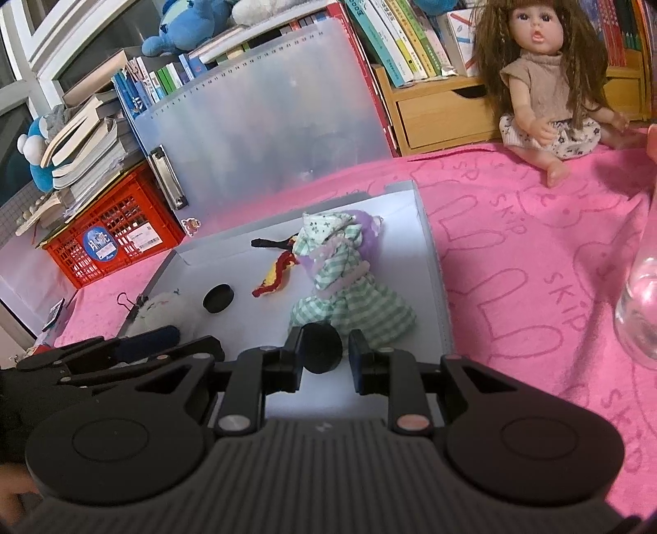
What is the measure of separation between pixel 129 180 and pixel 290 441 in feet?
1.535

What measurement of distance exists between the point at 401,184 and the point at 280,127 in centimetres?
19.1

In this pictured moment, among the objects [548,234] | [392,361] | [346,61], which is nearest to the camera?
[392,361]

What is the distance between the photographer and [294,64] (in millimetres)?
323

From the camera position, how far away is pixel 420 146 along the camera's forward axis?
1.235 feet

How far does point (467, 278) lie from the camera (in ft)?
0.681

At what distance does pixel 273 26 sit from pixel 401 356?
0.414m

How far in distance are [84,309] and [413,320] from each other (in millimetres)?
567

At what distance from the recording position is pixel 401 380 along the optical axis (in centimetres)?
7.7

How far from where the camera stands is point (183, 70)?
344mm

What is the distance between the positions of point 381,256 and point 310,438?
0.209 m

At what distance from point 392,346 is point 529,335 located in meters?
0.089

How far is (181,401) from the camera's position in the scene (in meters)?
0.061

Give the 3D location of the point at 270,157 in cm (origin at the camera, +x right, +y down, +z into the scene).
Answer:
(-7.3, -14.1, 39.3)

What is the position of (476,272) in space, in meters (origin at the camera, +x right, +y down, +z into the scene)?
(0.112, 0.008, 0.207)

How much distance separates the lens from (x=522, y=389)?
2.40 inches

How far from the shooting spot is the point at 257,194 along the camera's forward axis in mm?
419

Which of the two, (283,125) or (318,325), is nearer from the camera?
(318,325)

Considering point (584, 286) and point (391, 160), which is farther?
point (391, 160)

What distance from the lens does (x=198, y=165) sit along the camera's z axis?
1.285ft

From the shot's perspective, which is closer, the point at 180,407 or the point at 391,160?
the point at 180,407

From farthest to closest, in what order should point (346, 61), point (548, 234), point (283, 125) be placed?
point (283, 125)
point (346, 61)
point (548, 234)

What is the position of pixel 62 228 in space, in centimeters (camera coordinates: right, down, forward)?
(-49.5, -6.3, 41.6)
